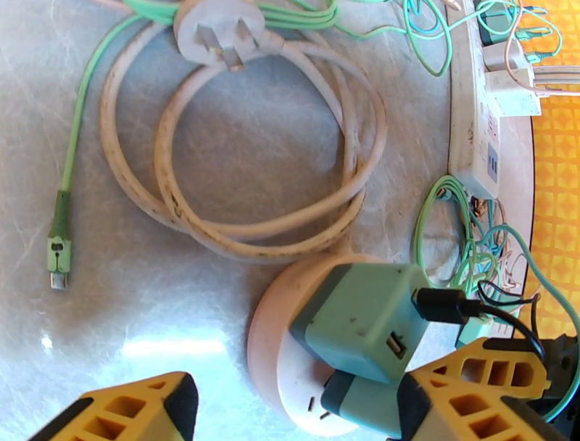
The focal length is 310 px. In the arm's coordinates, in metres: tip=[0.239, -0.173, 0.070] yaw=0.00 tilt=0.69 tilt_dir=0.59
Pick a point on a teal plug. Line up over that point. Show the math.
Teal plug: pixel (362, 319)
Spot straight below the gripper: (224, 322)
Offset right in the picture ≈ 0.023 m
Offset up in the picture ≈ 0.018 m
Picture right, in the arm's axes = (cos(yaw), sin(yaw)) = (cos(0.00), sin(0.00)) = (1.000, 0.000)
Picture up, in the arm's axes = (-sin(yaw), cos(yaw)) = (0.000, 1.000)
Move = offset right × picture right + offset up × picture up = 0.023 × (1.000, 0.000) + 0.018 × (0.000, 1.000) = (0.023, 0.018) m
Goal = tip + move = (0.239, -0.173) + (0.023, 0.018) = (0.262, -0.155) m
Distance to move = √(0.023² + 0.018²) = 0.029 m
Lined up before the move (within 0.02 m)? 0.029 ≥ 0.02, so no
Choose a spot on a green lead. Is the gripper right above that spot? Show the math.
Green lead: pixel (58, 251)
Spot straight below the gripper: (224, 322)
Offset right in the picture ≈ -0.073 m
Offset up in the picture ≈ 0.041 m
Picture right, in the arm's axes = (cos(yaw), sin(yaw)) = (cos(0.00), sin(0.00)) = (1.000, 0.000)
Picture up, in the arm's axes = (-sin(yaw), cos(yaw)) = (0.000, 1.000)
Move = offset right × picture right + offset up × picture up = -0.073 × (1.000, 0.000) + 0.041 × (0.000, 1.000) = (-0.073, 0.041) m
Goal = tip + move = (0.239, -0.173) + (-0.073, 0.041) = (0.166, -0.132) m
Distance to move = √((-0.073)² + 0.041²) = 0.084 m
Lined up (within 0.02 m)? 0.084 ≥ 0.02, so no
